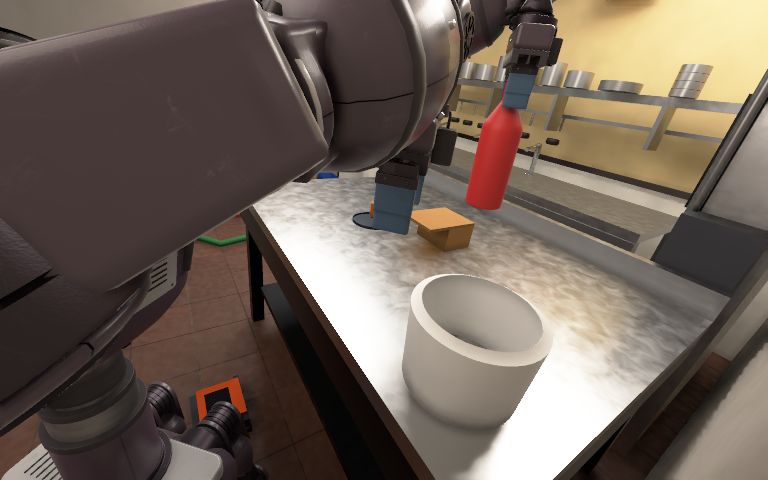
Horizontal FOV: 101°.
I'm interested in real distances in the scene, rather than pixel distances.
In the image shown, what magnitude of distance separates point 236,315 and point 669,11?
12.399 ft

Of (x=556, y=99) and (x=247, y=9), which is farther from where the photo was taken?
(x=556, y=99)

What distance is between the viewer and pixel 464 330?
0.823 metres

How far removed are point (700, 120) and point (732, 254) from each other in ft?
6.323

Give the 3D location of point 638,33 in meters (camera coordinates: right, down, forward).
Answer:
(2.014, -1.634, 2.513)

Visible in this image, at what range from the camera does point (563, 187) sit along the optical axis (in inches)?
105.56

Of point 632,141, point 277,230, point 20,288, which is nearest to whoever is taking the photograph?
point 20,288

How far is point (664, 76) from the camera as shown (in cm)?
241.9

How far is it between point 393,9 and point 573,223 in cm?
230.9

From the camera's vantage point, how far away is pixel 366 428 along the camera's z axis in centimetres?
72.1

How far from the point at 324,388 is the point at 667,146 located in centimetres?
301.1

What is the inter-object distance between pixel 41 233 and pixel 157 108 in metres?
0.044

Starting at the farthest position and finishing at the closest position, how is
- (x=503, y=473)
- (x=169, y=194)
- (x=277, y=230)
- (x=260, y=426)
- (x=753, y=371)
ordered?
(x=260, y=426)
(x=277, y=230)
(x=753, y=371)
(x=503, y=473)
(x=169, y=194)

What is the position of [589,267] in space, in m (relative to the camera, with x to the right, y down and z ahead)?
(0.858, 0.115, 1.326)

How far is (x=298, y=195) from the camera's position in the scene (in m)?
1.640

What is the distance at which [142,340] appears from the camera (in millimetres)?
1794

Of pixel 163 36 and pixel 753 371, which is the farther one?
pixel 753 371

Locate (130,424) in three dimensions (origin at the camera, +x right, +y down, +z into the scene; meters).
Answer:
(-0.496, 0.361, 0.622)

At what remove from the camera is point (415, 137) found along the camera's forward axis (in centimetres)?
21.0

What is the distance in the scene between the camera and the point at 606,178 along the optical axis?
283.3 centimetres

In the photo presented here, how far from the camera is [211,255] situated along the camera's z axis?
267.1 centimetres

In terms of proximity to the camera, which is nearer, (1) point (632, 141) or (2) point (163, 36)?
(2) point (163, 36)

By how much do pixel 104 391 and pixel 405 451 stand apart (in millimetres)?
559
